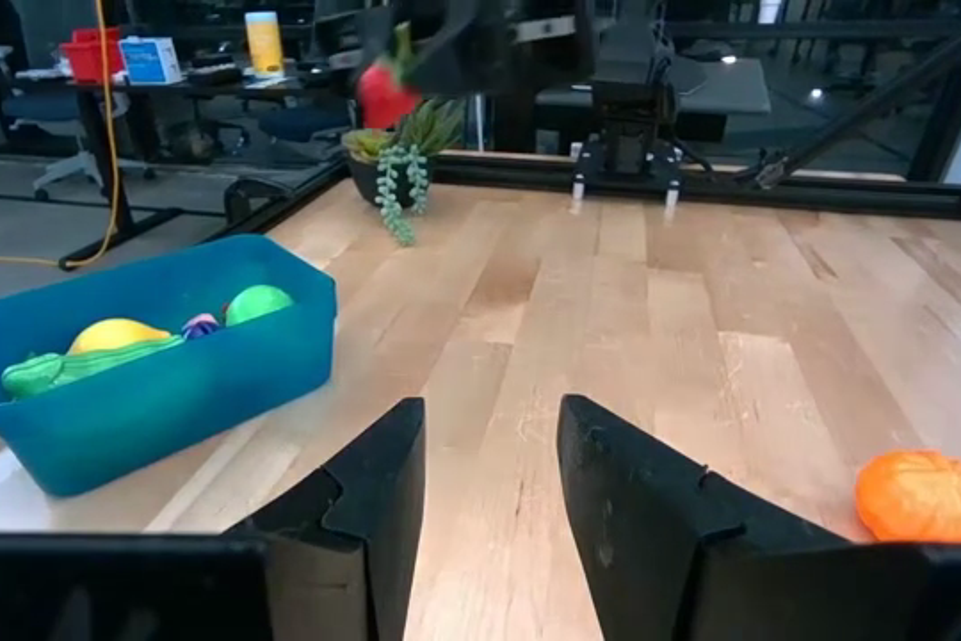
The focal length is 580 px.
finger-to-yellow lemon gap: 0.31 metres.
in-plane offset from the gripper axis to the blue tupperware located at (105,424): Left by 0.17 metres, down by 0.09 metres.
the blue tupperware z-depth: 0.28 metres.
